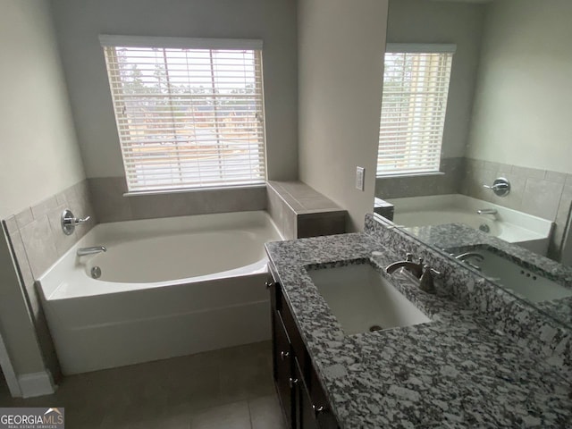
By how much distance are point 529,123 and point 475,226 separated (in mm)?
367

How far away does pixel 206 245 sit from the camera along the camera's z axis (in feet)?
9.48

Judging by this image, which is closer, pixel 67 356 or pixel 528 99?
pixel 528 99

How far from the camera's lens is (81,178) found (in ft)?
8.39

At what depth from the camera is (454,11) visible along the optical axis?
3.54ft

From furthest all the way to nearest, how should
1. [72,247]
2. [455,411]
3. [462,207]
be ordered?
[72,247] > [462,207] > [455,411]

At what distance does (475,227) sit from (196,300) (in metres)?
1.58

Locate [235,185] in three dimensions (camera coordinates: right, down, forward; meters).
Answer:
(-0.49, -0.28, 3.01)

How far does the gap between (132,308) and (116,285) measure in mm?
182

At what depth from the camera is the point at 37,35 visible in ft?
6.71

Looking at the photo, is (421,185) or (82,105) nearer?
(421,185)

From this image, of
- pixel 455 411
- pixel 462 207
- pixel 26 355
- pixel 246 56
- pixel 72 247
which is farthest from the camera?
pixel 246 56

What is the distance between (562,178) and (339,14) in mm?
1546

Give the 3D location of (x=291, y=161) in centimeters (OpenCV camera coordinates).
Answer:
(6, -52, 303)

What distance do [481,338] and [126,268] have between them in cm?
264

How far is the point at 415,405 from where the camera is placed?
650 mm

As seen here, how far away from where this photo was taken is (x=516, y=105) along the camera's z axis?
909 millimetres

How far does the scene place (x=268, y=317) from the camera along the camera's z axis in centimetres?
210

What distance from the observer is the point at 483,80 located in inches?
39.6

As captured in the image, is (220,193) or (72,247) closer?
(72,247)

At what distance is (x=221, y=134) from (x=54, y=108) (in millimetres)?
1235

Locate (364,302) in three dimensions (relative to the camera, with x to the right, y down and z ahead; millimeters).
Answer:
(328, 369, 1291)

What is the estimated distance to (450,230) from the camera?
1.19 m
